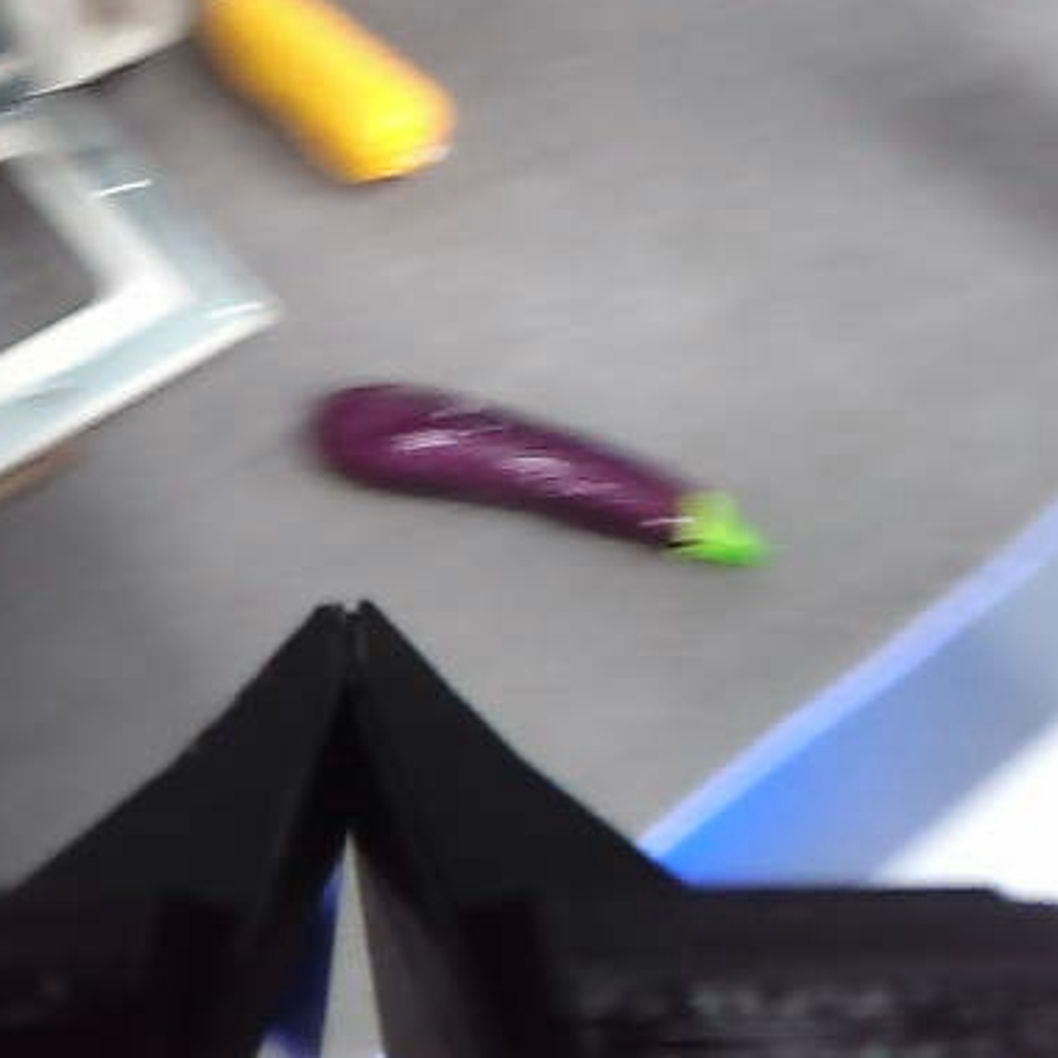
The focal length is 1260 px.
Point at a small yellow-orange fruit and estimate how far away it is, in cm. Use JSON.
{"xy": [325, 76], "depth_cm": 56.0}
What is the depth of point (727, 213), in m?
0.575
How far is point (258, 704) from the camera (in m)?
0.105
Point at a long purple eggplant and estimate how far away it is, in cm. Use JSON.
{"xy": [520, 473], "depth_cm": 46.8}
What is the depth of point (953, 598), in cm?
48.2
